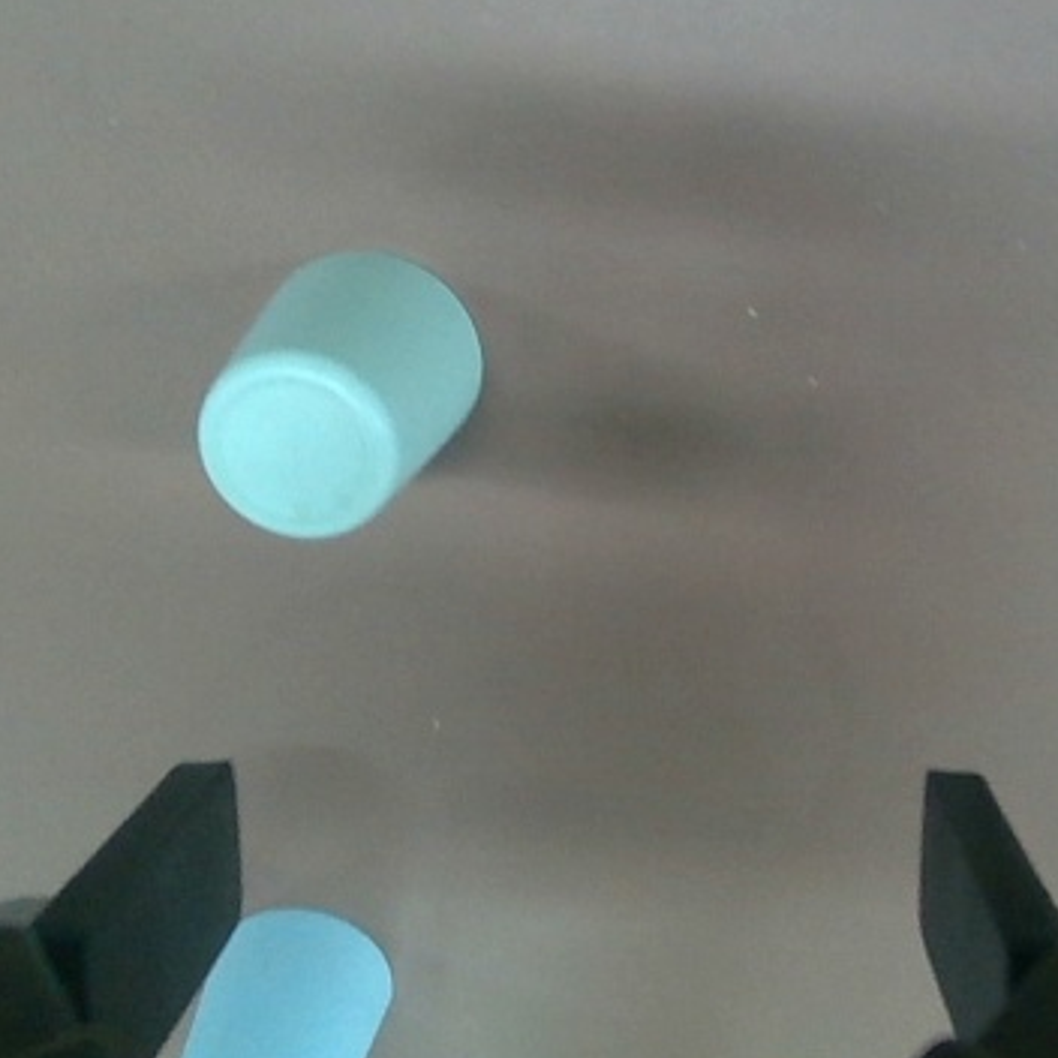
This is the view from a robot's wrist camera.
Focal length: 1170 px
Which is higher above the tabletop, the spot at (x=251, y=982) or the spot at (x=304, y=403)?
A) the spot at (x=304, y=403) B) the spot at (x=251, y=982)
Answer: A
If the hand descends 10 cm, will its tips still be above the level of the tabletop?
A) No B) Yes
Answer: B
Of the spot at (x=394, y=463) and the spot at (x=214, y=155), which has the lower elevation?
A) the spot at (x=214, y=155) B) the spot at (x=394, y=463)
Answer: A
